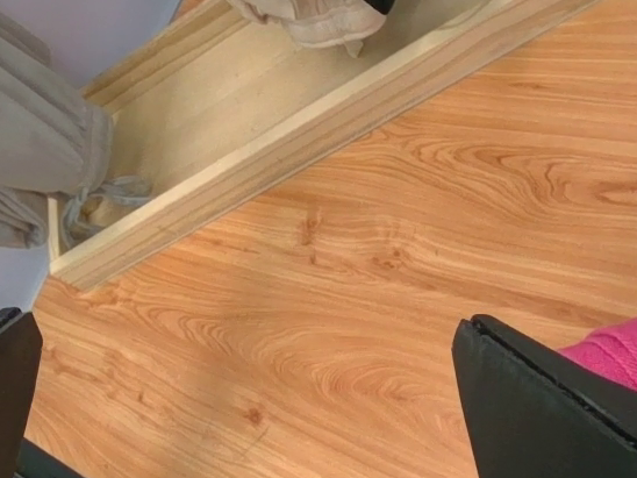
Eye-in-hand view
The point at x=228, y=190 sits 71cm from the camera.
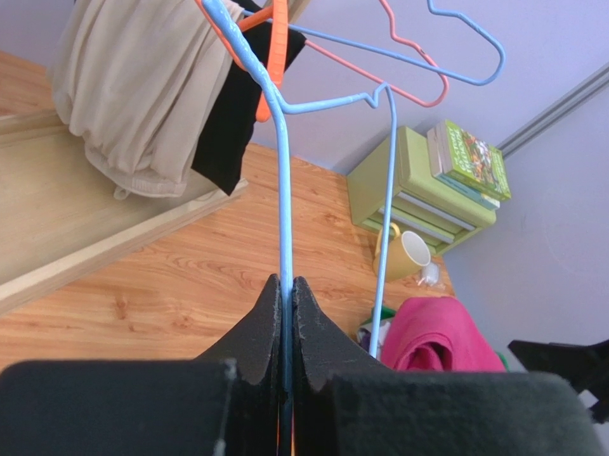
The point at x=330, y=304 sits 77cm from the camera.
